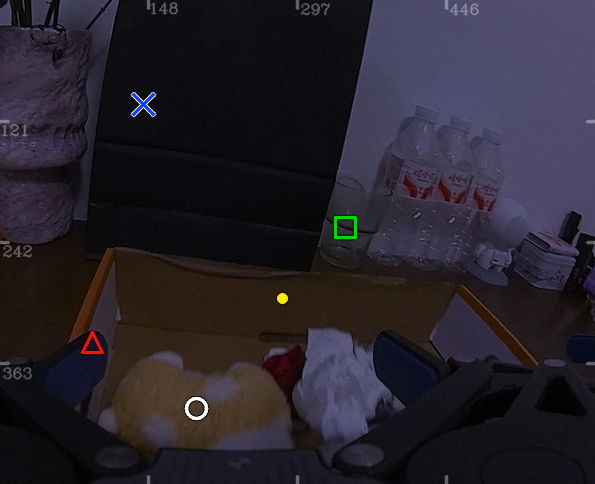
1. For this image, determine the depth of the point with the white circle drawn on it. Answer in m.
0.21
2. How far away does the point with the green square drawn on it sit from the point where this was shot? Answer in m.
0.53
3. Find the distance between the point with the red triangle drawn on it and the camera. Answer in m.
0.12
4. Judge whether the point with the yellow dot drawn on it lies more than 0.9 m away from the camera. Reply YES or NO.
NO
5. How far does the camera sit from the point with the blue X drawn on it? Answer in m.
0.37
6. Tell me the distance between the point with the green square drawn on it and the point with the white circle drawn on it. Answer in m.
0.36
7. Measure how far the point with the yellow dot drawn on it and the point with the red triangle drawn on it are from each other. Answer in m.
0.25
